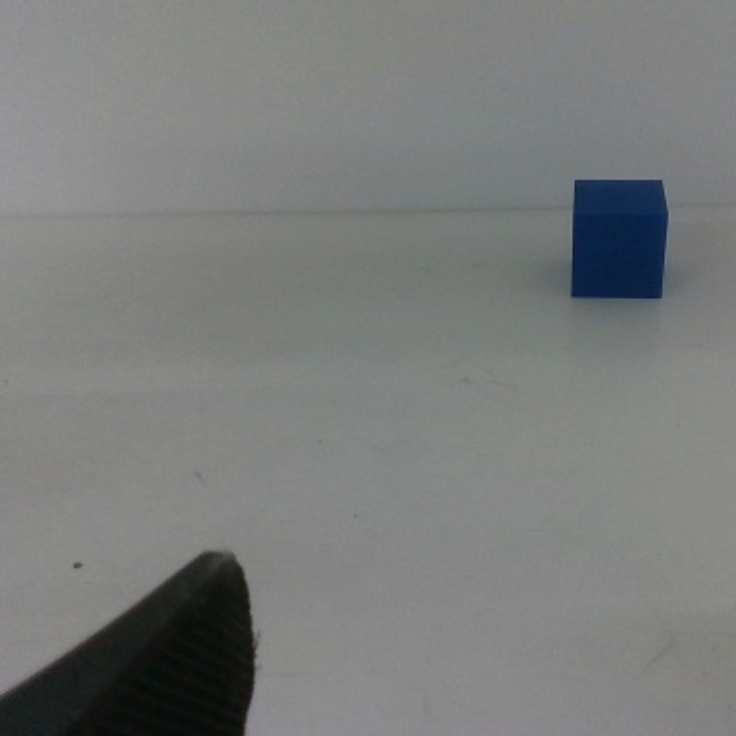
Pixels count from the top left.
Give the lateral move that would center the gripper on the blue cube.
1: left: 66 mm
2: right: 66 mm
2
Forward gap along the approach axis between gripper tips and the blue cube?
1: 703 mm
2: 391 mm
2
